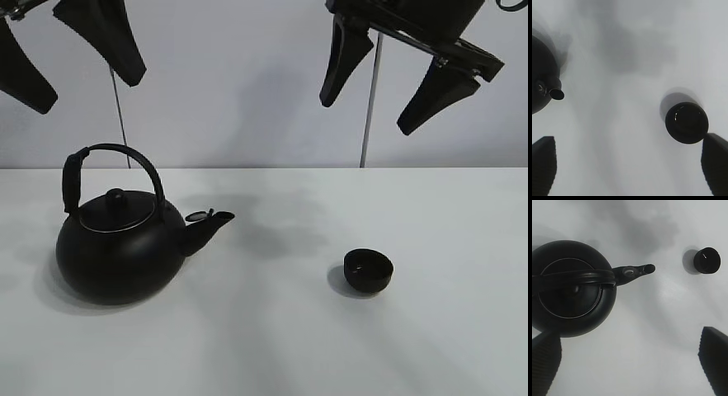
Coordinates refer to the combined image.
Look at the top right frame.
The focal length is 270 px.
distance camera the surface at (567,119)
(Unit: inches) About 14.3 inches from the camera.
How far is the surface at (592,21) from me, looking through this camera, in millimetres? It's roughly 330 millimetres from the lens.
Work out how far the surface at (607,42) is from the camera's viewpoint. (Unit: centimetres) Its depth is about 32.8 centimetres.
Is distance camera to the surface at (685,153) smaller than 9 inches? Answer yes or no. no
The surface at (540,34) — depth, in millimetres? Roughly 356 millimetres from the viewpoint.
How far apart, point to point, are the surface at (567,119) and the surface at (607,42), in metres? 0.118 metres
